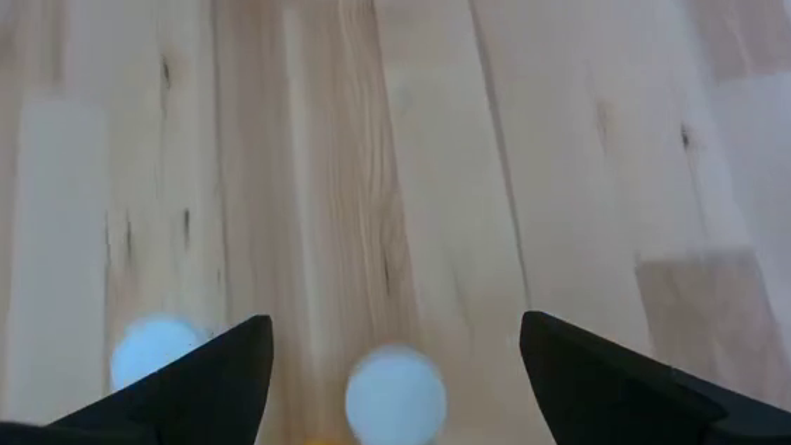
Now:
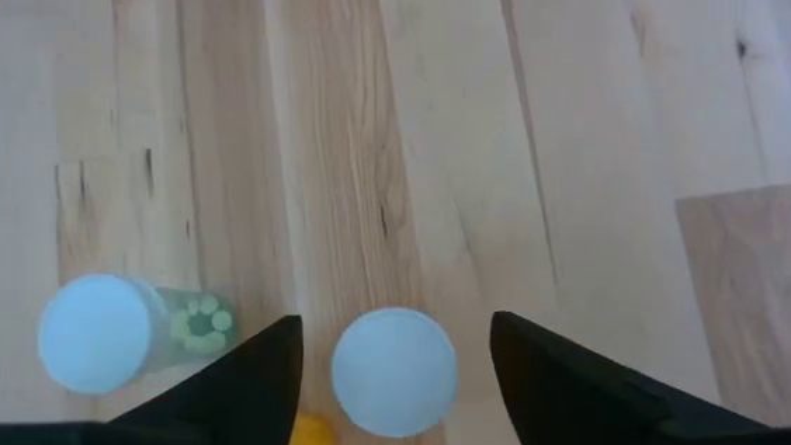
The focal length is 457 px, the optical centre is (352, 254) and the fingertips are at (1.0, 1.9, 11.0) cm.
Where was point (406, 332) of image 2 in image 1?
[405, 368]
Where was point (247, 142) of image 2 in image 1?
[272, 205]
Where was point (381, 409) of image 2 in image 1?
[385, 427]
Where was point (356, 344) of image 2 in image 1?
[364, 378]
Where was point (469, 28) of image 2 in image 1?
[460, 111]
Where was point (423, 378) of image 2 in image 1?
[419, 403]
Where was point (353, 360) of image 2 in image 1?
[361, 390]
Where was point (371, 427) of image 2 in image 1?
[377, 443]
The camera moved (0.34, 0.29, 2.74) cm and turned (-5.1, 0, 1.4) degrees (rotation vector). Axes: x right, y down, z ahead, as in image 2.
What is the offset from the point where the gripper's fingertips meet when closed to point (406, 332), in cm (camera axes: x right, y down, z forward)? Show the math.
Same point in image 1: (405, 368)
Lens distortion: small
Without the rotation = (405, 368) rotated by (5.1, 0, -1.4) degrees = (406, 324)
Shift in y = 324 - 332 = -8 px, too small to triangulate
Depth ≈ 9.4 cm
Right of the camera = (x - centre x) · depth / focal length = (406 - 352) · 9.4 / 457 = 1.1 cm
Down from the camera = (y - centre y) · depth / focal length = (332 - 254) · 9.4 / 457 = 1.6 cm
From the fingertips = (right, down, depth) - fingertips = (1.1, 1.6, 9.4) - (1.0, 1.9, 11.0) = (0.1, -0.3, -1.6) cm
Is that point where the fingertips would close? yes
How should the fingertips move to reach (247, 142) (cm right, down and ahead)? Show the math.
Same point in image 1: (272, 205)
Lens distortion: small
Without the rotation = (272, 205) rotated by (5.1, 0, -1.4) degrees = (269, 165)
Shift in y = 165 - 142 = 23 px
Pixels from centre = 165 - 254 = -89 px
Depth = (focal length · move down - pixels from centre · move ahead) / shift = (457 · 0.29 - (-89) · 2.74) / 23 = (132.53 - (-243.86)) / 23 = 376.39 / 23 = 16.4 cm
Right of the camera = (x - centre x) · depth / focal length = (247 - 352) · 16.4 / 457 = -3.8 cm
Down from the camera = (y - centre y) · depth / focal length = (142 - 254) · 16.4 / 457 = -4.0 cm
From the fingertips = (right, down, depth) - fingertips = (-3.8, -4.0, 16.4) - (1.0, 1.9, 11.0) = (-4.8, -5.9, 5.4) cm
Is that point where the fingertips would close? no
